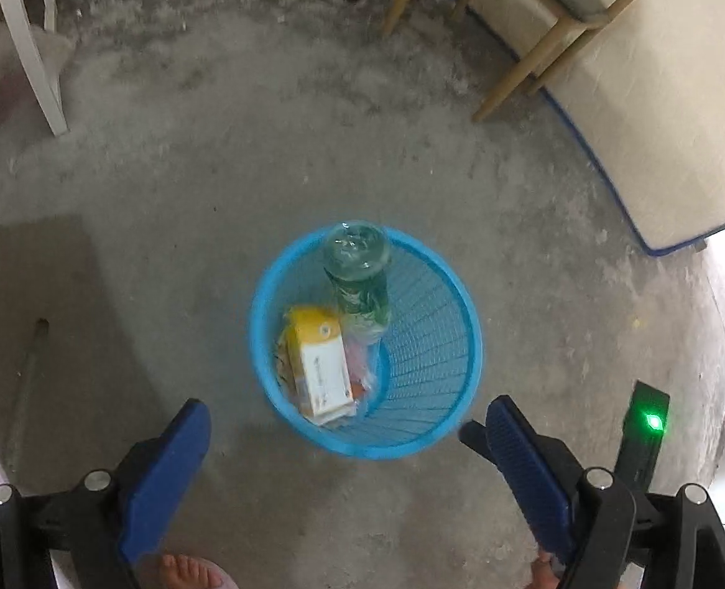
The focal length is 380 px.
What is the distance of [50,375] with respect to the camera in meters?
0.438

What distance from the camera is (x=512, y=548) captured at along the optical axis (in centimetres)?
60.1

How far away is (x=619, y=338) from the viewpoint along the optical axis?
2.783 ft

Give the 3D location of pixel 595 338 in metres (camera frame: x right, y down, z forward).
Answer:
(0.576, 0.105, 0.812)

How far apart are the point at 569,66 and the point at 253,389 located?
121.2cm

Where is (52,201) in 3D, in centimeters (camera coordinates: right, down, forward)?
(-55.0, -17.1, 50.1)

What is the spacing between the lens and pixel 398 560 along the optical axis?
53.3 cm

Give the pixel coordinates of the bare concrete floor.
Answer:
(222, 185)

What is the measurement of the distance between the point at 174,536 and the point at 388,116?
88.9 centimetres

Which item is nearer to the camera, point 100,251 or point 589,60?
point 100,251

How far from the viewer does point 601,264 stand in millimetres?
891

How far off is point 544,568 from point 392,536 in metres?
0.418

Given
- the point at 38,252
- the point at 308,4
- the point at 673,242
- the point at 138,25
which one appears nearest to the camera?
the point at 38,252

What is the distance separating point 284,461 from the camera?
1.729 feet

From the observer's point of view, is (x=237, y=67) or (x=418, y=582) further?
(x=237, y=67)

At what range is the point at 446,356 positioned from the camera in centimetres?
47.1

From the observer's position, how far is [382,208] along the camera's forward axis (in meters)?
0.699

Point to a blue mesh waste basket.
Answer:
(413, 384)

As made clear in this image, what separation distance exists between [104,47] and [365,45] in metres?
0.652
